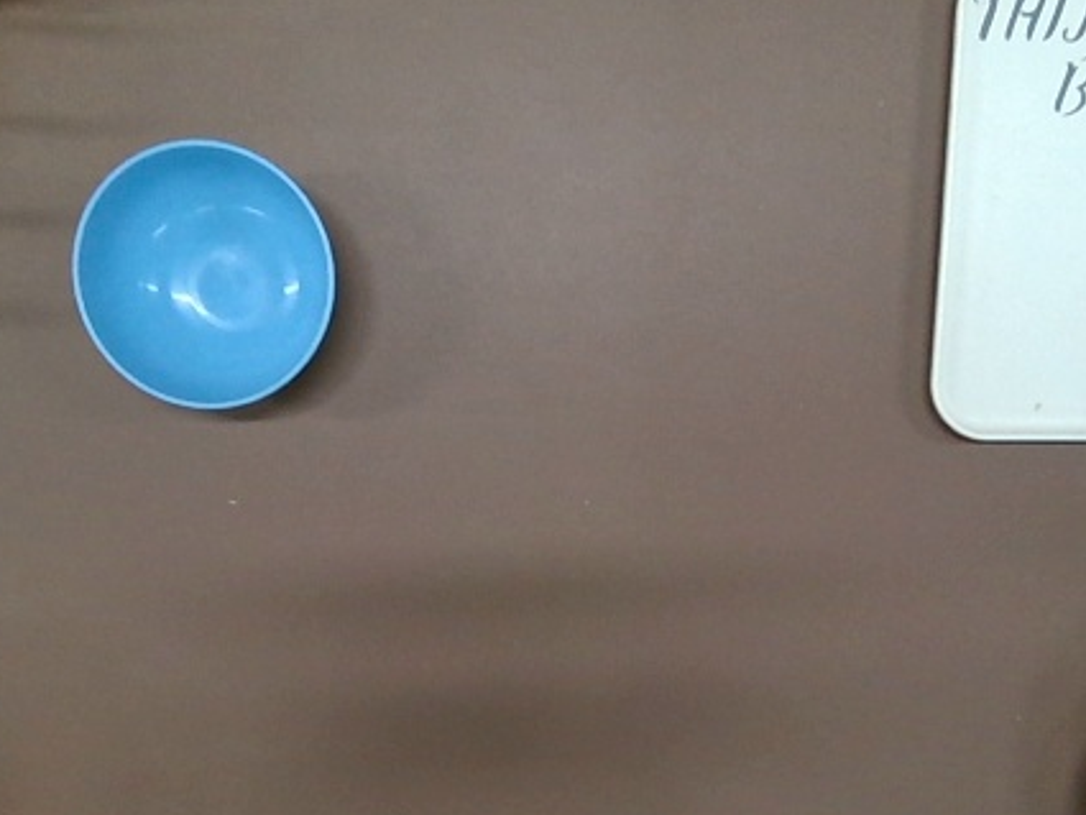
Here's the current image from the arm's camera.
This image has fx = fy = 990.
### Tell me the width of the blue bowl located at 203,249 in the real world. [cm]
13.3 centimeters

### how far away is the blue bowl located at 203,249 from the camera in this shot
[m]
0.539 meters

